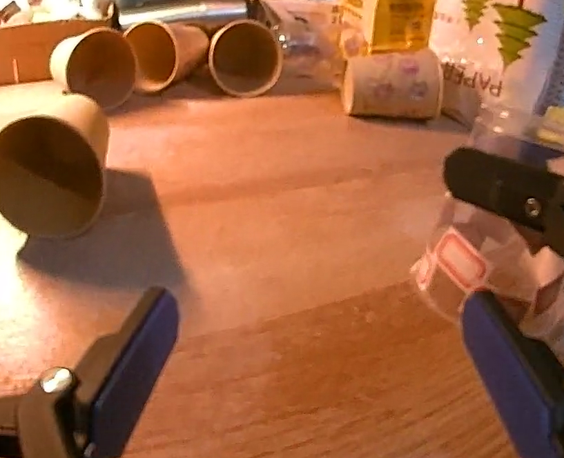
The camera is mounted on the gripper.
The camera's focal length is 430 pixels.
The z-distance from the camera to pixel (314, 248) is 23 cm.
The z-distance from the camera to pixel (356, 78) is 35 cm.
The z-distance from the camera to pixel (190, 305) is 19 cm.
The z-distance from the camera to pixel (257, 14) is 47 cm.
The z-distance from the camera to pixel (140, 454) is 13 cm.
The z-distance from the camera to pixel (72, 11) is 39 cm.
